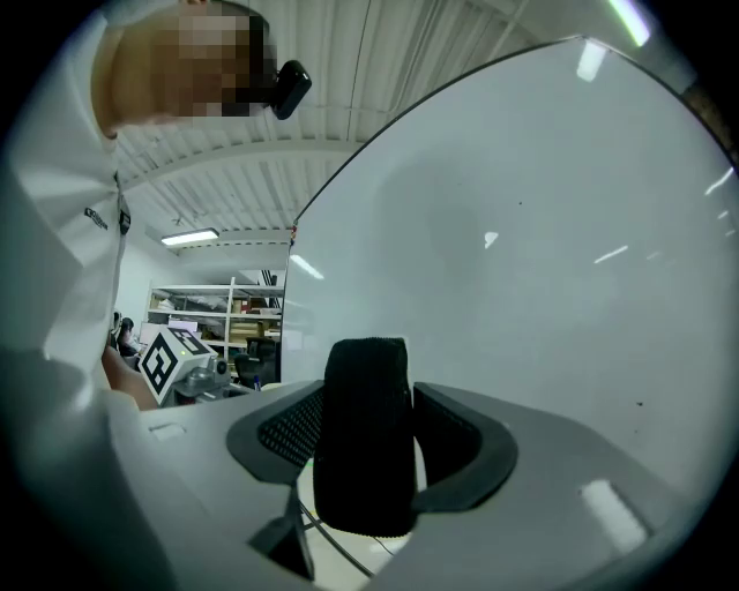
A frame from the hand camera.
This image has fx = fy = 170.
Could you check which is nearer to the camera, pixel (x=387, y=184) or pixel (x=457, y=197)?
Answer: pixel (x=457, y=197)
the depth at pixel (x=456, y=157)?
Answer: 227 mm
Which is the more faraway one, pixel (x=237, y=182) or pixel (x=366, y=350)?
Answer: pixel (x=237, y=182)
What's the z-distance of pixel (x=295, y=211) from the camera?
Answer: 2414 mm
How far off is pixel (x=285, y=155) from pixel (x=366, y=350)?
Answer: 2051 mm
